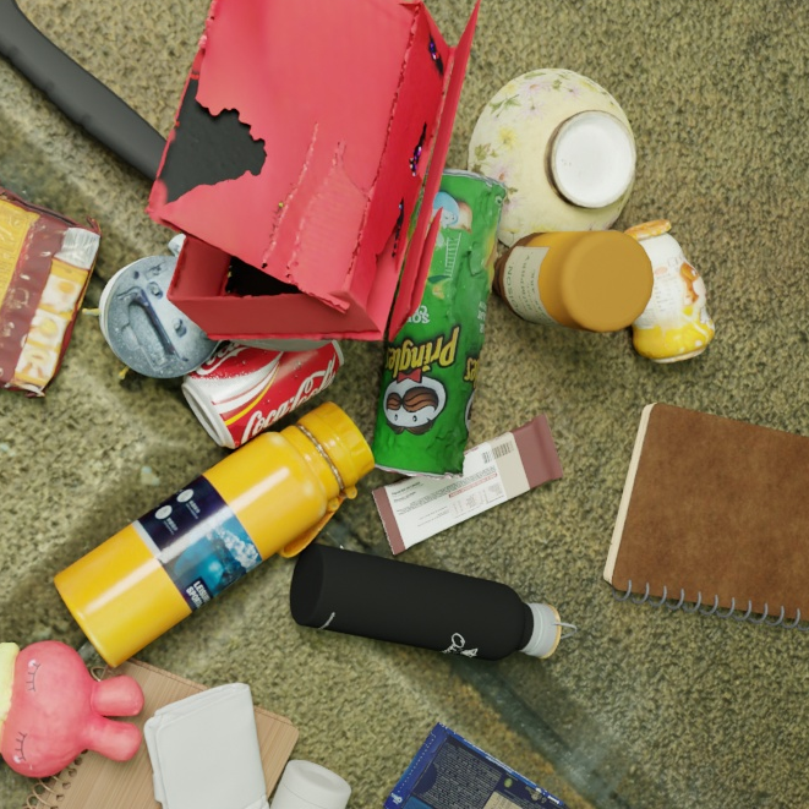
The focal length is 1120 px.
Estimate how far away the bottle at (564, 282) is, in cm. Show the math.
Edge pixels: (494, 281), (653, 281)
Real span across the view ≈ 11.3 cm
Span in the image = 653 − 494 = 159 px
Distance from the camera = focal length × real span ÷ span in the image = 1120 × 11.3 ÷ 159 = 79.6 cm
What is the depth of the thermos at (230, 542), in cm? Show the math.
Edge pixels: (80, 627), (363, 437)
Real span across the view ≈ 24.3 cm
Span in the image = √((363 − 80)² + (627 − 437)²) = 341 px
Distance from the camera = focal length × real span ÷ span in the image = 1120 × 24.3 ÷ 341 = 79.8 cm
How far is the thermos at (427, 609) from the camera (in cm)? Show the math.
Edge pixels: (292, 580), (559, 638)
Real span across the view ≈ 21.0 cm
Span in the image = √((559 − 292)² + (638 − 580)²) = 273 px
Distance from the camera = focal length × real span ÷ span in the image = 1120 × 21.0 ÷ 273 = 86.2 cm
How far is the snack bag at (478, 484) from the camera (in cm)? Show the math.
Edge pixels: (382, 524), (555, 445)
Real span across the view ≈ 14.9 cm
Span in the image = √((555 − 382)² + (524 − 445)²) = 190 px
Distance from the camera = focal length × real span ÷ span in the image = 1120 × 14.9 ÷ 190 = 87.8 cm
